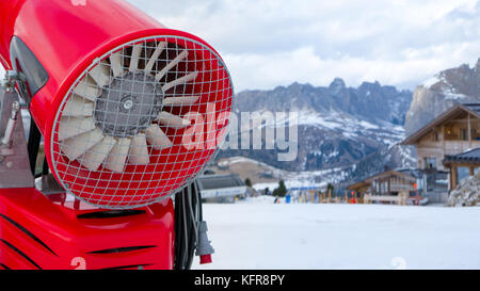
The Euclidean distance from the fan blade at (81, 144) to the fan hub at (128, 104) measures 0.3 metres.
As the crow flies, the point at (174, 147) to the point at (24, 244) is 0.8 metres.
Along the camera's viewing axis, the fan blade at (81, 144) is 2.9 metres out.
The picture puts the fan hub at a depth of 2.9 metres.
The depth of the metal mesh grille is 3.0 metres.
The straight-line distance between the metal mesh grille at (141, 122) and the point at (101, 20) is 0.5 metres.
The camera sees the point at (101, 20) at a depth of 2.9 metres.
